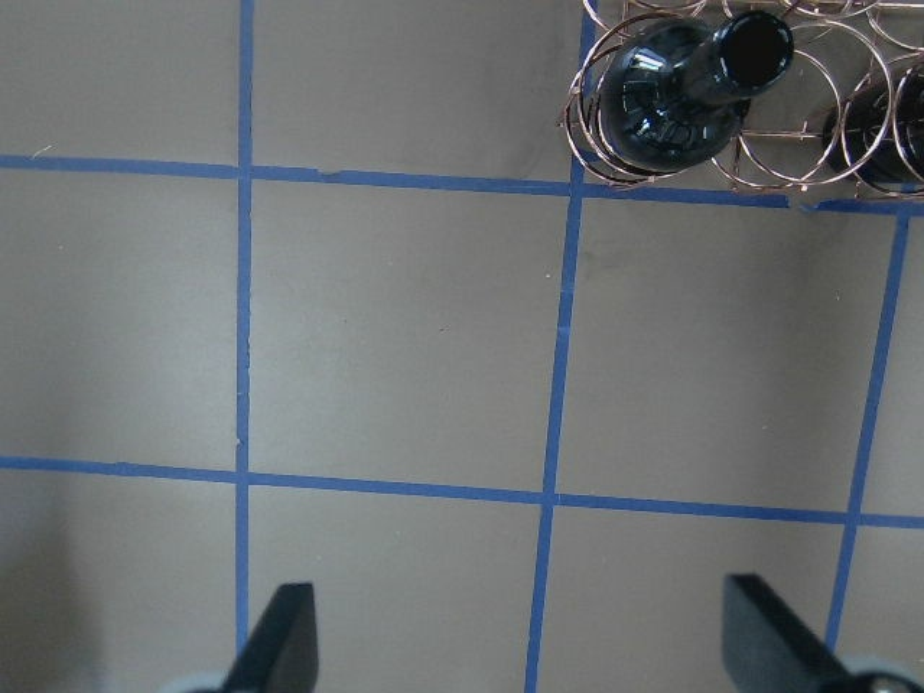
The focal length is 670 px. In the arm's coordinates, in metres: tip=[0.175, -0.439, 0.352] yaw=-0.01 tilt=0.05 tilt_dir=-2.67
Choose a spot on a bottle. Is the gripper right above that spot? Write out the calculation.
Bottle: at (679, 85)
Spot straight below the gripper: (504, 367)
Error right in the image ≈ 0.073 m
Error up in the image ≈ 0.152 m
Image right, in the arm's axes = (cos(yaw), sin(yaw)) = (cos(-0.01), sin(-0.01)) = (1.000, -0.010)
Image up, in the arm's axes = (-sin(yaw), cos(yaw)) = (0.010, 1.000)
Move = error right * image right + error up * image up = 0.073 * (1.000, -0.010) + 0.152 * (0.010, 1.000) = (0.075, 0.151) m
Goal = tip + move = (0.175, -0.439) + (0.075, 0.151) = (0.250, -0.288) m
Distance to move = sqrt(0.075^2 + 0.151^2) = 0.169 m
Lined up (within 0.02 m)? 0.169 >= 0.02, so no
